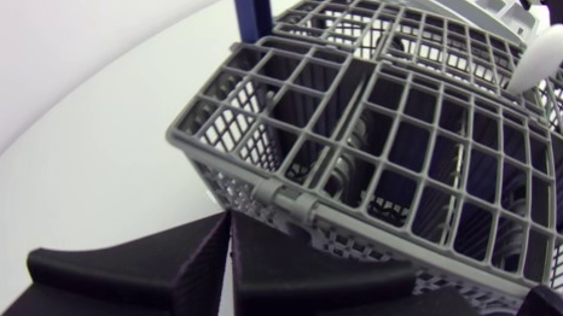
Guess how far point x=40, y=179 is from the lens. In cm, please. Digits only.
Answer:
25.9
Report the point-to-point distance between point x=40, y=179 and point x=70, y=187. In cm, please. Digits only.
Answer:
8.0
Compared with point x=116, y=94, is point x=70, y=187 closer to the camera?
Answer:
yes
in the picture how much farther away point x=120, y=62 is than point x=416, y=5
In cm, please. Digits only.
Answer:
7.5
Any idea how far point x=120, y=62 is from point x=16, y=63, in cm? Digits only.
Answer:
20.1
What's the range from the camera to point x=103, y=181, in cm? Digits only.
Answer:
24.4
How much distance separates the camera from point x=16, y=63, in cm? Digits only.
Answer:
27.3
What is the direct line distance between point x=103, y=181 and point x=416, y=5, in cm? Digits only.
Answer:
46.9
